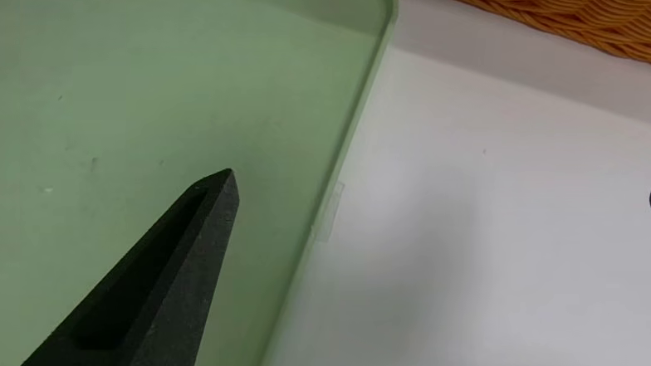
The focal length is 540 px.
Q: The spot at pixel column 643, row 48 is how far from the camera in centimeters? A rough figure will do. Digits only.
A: 28
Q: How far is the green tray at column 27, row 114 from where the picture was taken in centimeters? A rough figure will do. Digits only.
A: 27
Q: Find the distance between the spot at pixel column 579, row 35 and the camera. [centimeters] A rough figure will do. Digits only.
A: 29
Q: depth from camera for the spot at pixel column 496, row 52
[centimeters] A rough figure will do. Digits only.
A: 29
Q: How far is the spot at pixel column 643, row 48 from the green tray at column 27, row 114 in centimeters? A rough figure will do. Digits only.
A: 31
